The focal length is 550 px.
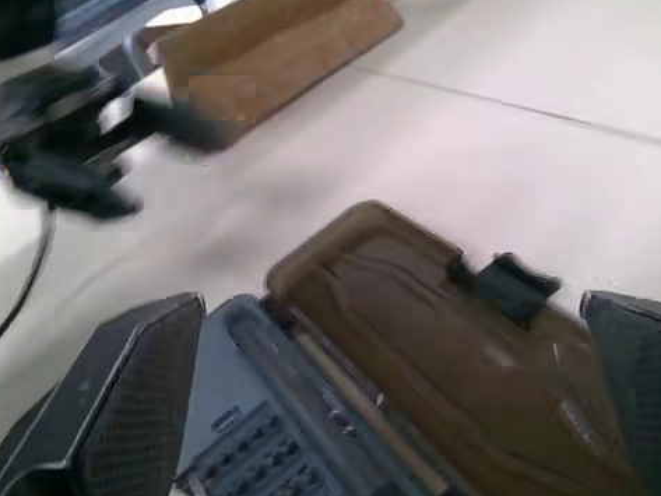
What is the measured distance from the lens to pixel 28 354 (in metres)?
0.364

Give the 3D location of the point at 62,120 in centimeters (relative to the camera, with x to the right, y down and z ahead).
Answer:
(-14.9, -7.1, 30.5)

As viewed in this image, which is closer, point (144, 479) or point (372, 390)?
point (144, 479)

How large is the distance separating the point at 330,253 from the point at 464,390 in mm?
112

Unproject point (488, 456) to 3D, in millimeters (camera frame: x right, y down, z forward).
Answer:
(59, 78, 204)

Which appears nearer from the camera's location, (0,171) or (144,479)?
(144,479)

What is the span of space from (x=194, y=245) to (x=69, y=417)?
1.076 feet

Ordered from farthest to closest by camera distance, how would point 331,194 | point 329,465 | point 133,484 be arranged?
point 331,194 > point 329,465 > point 133,484

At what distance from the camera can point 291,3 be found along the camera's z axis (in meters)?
0.495

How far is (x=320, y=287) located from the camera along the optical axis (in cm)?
29.1

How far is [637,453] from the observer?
0.270ft

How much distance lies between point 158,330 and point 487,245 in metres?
0.222

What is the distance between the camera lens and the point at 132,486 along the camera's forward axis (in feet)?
0.216

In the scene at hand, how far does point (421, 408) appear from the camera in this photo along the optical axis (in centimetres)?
22.5

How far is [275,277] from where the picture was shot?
302 mm

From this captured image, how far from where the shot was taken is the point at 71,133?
31.0 centimetres

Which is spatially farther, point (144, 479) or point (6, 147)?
point (6, 147)

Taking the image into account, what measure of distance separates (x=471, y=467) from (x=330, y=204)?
0.632ft

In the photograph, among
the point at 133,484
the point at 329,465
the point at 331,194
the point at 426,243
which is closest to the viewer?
the point at 133,484

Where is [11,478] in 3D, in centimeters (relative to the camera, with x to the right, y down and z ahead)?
(-3.2, 2.3, 5.3)

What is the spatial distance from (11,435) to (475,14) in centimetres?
48.8

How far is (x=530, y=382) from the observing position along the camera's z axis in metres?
0.213
